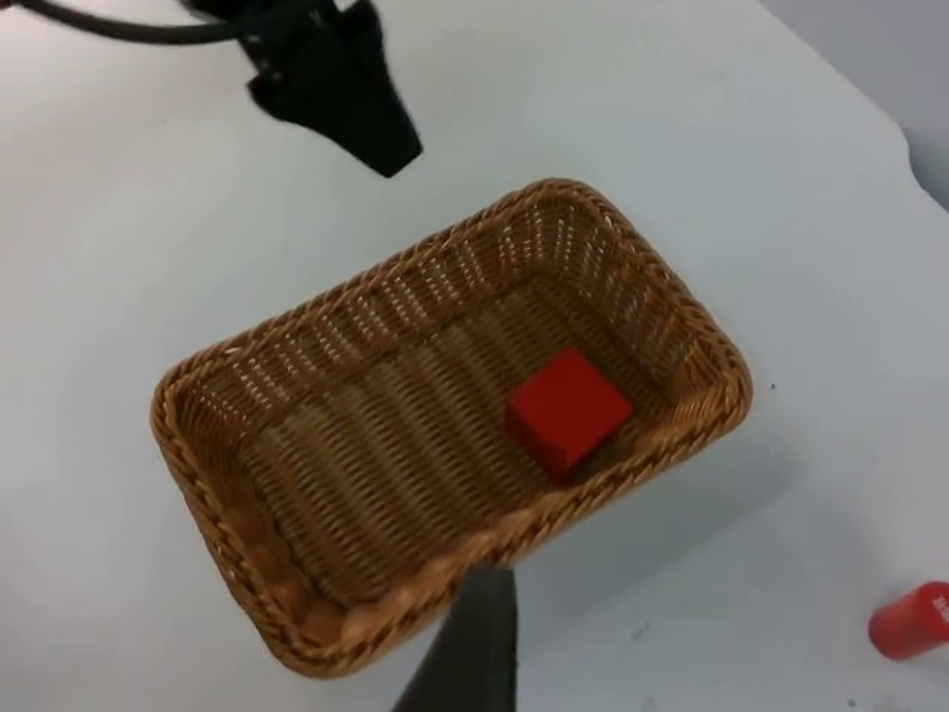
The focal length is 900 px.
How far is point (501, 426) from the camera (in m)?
0.54
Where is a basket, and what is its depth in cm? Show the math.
Location: (447, 246)
Edge pixels: (210, 554), (663, 262)
Apparent size = √((663 − 210)² + (554 − 262)²) = 539 px
True size ≈ 29.9 cm
Distance from the camera = focal length × true size ÷ apparent size = 900 × 29.9 ÷ 539 = 49.9 cm
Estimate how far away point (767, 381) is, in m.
0.57
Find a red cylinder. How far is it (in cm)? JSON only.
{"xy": [912, 620], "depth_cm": 45.0}
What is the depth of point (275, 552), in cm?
49.0
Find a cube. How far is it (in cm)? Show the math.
Location: (567, 411)
Edge pixels: (526, 447), (603, 374)
Apparent size = √((603 − 526)² + (447 − 374)²) = 106 px
True size ≈ 5.9 cm
Distance from the camera = focal length × true size ÷ apparent size = 900 × 5.9 ÷ 106 = 50.1 cm
